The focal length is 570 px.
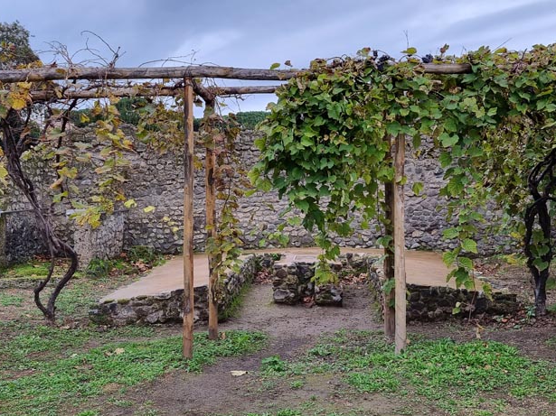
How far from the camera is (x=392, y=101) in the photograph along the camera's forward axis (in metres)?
4.20

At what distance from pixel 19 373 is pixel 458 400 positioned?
10.6 ft

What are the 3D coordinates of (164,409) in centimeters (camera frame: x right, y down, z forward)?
(-71, 126, 361)

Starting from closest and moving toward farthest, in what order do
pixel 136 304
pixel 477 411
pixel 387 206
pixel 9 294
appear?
pixel 477 411, pixel 387 206, pixel 136 304, pixel 9 294

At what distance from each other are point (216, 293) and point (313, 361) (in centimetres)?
118

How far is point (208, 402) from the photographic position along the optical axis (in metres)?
3.73

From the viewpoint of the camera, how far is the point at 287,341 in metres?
5.35

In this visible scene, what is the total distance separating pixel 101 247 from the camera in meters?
10.0

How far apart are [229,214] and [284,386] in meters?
1.72

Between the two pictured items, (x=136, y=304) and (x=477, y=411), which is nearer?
(x=477, y=411)

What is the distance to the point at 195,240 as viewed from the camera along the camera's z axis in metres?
11.7

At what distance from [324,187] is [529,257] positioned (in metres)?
2.77

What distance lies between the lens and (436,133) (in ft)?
14.8

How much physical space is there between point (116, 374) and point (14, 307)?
3263 mm

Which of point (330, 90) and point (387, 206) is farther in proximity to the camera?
point (387, 206)

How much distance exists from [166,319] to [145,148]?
6.27m

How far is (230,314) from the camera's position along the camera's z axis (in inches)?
257

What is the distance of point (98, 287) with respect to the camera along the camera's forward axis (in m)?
8.47

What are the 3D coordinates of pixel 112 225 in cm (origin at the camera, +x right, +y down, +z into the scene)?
(-306, 32, 1076)

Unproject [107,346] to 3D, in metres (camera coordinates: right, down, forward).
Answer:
(-1.50, 1.23, 5.13)

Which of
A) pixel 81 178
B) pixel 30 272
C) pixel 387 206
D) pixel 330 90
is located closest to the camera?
pixel 330 90

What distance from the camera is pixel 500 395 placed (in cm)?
357

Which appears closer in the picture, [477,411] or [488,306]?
[477,411]
